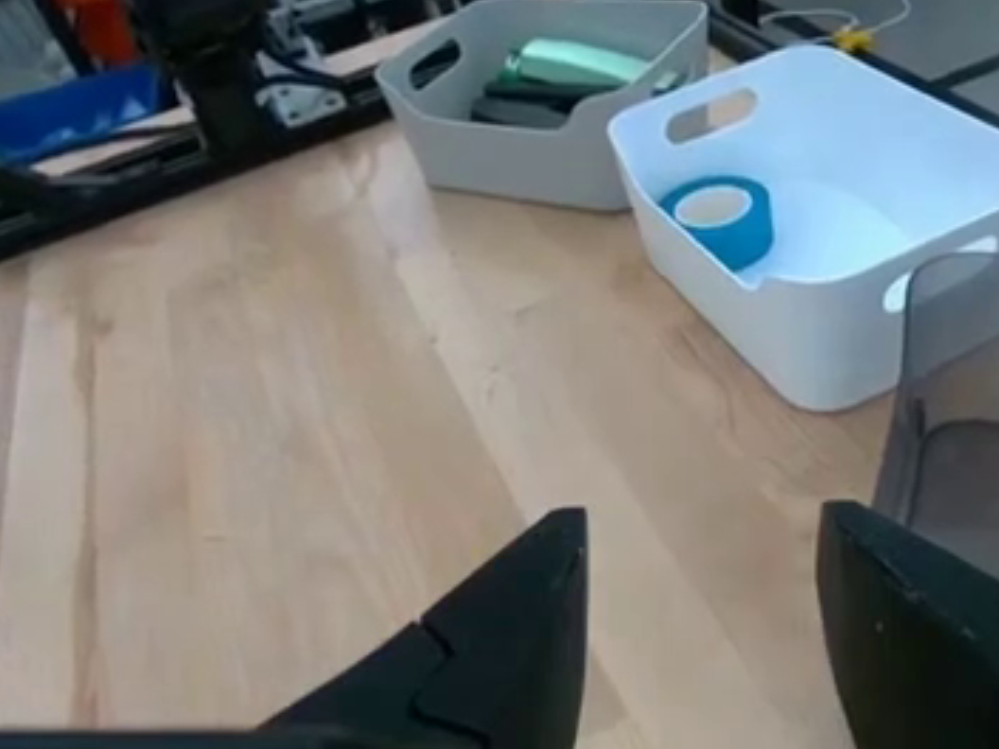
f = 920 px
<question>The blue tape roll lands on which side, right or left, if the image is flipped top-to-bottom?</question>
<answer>Right</answer>
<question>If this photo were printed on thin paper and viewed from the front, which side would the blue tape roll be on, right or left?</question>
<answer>Right</answer>
